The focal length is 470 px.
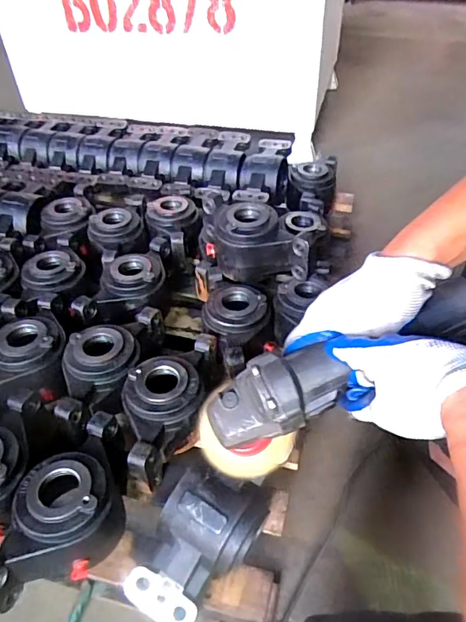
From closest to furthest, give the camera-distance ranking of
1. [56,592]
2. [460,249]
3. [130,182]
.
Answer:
[460,249]
[56,592]
[130,182]

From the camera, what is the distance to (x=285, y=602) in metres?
0.61

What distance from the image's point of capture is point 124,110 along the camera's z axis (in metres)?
1.79

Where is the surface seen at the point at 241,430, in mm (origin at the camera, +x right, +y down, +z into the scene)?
(8, 110, 423)

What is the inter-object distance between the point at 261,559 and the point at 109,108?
1655mm

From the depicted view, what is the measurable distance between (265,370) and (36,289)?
1.812 feet

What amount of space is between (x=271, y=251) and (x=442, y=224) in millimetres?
406

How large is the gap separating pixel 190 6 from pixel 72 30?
380 millimetres

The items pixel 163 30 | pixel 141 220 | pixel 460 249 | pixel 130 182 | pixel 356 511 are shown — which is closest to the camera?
pixel 460 249

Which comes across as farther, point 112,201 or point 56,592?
point 112,201

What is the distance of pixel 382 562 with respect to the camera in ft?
2.11

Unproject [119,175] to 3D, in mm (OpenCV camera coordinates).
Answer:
(-274, -326, 1164)

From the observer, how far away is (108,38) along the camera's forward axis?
1467mm

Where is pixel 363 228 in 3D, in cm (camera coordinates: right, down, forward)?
(35.0, -21.6, 124.7)

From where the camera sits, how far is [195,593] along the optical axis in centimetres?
49.2

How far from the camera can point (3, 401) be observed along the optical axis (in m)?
0.67

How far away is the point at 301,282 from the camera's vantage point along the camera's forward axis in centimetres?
79.5

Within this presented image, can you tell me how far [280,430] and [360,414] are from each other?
0.07 metres

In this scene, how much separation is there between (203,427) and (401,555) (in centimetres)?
38.4

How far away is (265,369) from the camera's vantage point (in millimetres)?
414

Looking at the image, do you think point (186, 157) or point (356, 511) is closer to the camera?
point (356, 511)

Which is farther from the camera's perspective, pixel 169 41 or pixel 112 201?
pixel 169 41

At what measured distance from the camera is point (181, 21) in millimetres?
1392
